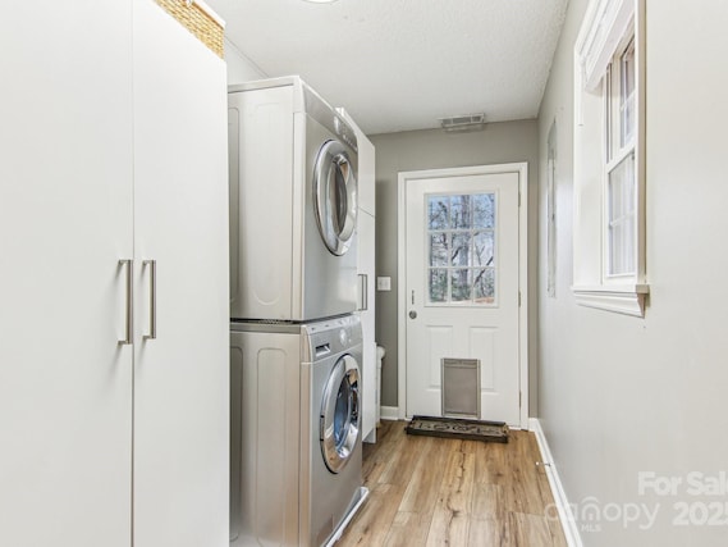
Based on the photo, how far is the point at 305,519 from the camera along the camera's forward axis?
5.77 feet

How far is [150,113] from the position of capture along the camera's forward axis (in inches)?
47.4

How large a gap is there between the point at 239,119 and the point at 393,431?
266cm

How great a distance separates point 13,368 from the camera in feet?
2.78

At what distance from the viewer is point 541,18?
88.4 inches

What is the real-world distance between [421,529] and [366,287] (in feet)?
5.05

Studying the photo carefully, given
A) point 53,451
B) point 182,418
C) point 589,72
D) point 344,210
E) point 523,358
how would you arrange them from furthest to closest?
point 523,358, point 344,210, point 589,72, point 182,418, point 53,451

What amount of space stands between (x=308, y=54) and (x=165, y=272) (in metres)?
1.88

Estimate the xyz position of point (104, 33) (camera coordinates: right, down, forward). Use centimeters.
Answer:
(-60, -56, 105)

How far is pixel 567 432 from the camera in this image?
7.14 ft

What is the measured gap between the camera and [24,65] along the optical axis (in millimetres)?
871

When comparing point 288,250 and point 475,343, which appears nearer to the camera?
point 288,250

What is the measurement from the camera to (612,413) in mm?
1376

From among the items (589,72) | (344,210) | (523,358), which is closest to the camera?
(589,72)

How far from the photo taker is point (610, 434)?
139cm

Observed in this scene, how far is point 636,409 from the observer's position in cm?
115

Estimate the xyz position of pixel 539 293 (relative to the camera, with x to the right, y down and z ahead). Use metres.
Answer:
(1.35, 0.16, 3.50)

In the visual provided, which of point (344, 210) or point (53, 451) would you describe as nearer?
point (53, 451)

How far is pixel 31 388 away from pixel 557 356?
2422 mm

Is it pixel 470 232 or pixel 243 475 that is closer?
pixel 243 475

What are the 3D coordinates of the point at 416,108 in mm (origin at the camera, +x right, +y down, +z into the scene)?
(396, -1245, 3417)

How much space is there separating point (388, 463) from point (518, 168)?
8.05ft

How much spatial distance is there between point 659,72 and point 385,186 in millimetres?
3086
